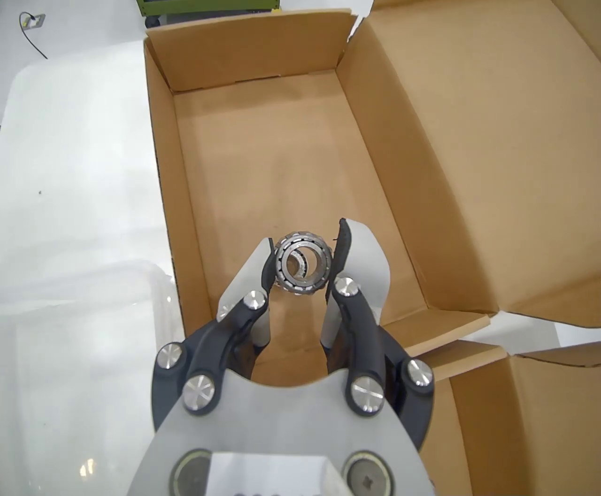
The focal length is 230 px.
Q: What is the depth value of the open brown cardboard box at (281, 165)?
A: 23.4 centimeters.
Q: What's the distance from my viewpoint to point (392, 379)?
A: 6.9 centimeters.
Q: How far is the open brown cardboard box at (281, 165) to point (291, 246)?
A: 14.1 centimeters.
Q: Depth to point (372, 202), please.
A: 23.1 centimeters.
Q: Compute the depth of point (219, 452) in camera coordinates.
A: 4.7 centimeters.
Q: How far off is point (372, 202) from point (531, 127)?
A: 14.5 centimeters.
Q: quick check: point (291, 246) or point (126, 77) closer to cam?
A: Point (291, 246).
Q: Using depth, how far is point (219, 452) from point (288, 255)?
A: 8.5 centimeters.
